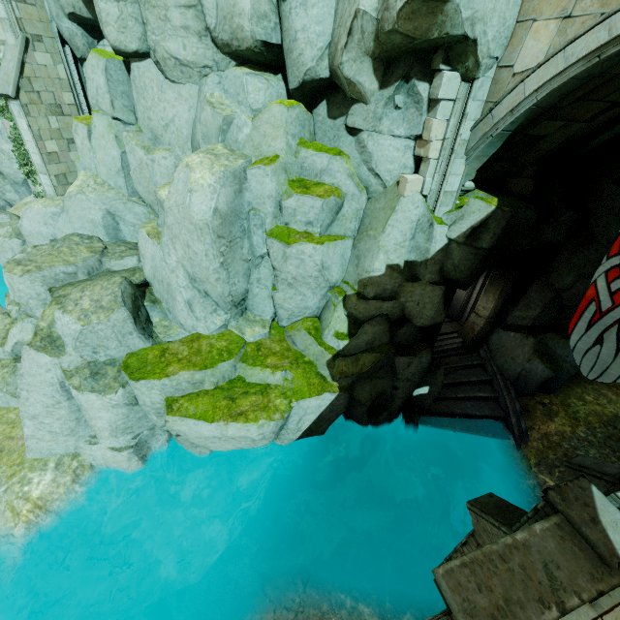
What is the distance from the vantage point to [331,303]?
9.94 metres

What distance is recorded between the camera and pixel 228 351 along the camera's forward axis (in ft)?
31.6

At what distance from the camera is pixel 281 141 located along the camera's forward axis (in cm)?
892

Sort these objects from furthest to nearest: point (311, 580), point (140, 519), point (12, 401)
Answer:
point (12, 401) > point (140, 519) > point (311, 580)

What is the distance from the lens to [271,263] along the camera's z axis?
9.71 m

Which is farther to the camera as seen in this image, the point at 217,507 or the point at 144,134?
the point at 144,134

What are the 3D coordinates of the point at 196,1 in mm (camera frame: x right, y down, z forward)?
(-3124, -8468, 8508)

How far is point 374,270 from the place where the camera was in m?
8.93

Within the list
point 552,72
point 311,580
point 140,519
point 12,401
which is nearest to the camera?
point 552,72

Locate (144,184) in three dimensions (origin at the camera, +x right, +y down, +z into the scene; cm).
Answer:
(-619, -470, 1162)

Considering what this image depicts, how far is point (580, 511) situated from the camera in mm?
4484

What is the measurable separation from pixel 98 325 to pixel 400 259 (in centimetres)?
861

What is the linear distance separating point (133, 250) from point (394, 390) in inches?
436

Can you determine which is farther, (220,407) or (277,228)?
(277,228)

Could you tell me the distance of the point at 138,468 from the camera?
977 cm

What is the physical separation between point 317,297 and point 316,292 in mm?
268

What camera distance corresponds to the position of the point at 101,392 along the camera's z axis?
8344 millimetres

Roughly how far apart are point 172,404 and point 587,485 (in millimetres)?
9164

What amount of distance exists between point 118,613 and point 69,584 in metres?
1.59

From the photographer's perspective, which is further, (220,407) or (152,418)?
(152,418)

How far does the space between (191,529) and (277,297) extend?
7.30 metres

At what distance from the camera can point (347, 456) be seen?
11055 mm

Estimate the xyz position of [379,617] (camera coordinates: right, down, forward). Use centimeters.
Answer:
(164, 729, 734)
